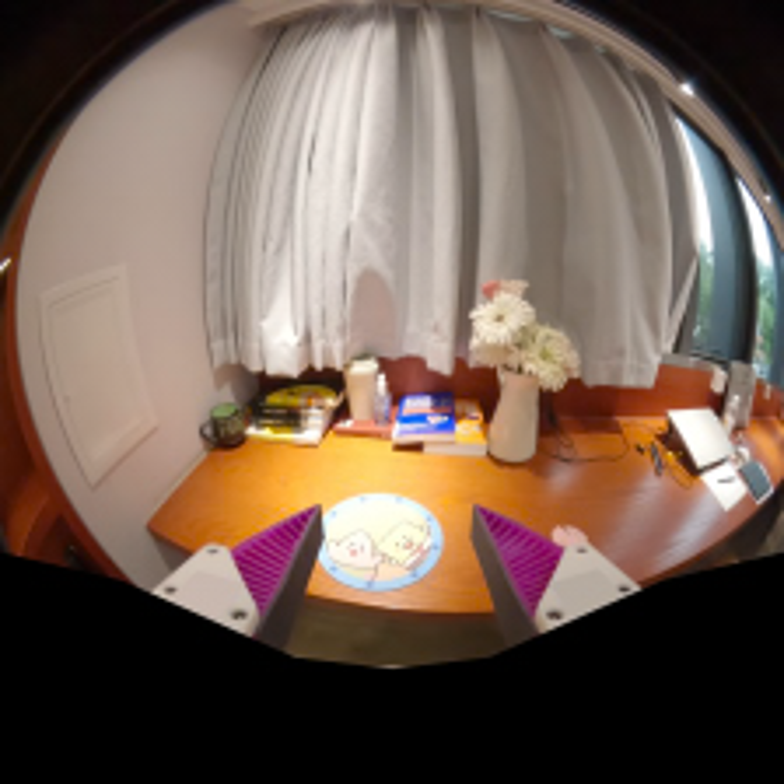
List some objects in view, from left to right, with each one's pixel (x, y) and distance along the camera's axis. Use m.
1. dark green mug: [225, 428], 0.687 m
2. beige cylindrical container: [362, 376], 0.736 m
3. round cartoon placemat: [372, 540], 0.476 m
4. clear plastic bottle: [383, 404], 0.751 m
5. blue book: [421, 418], 0.750 m
6. white flower: [488, 355], 0.578 m
7. white flower: [502, 320], 0.524 m
8. white flower vase: [512, 435], 0.640 m
9. white flower: [516, 288], 0.545 m
10. white flower: [551, 358], 0.519 m

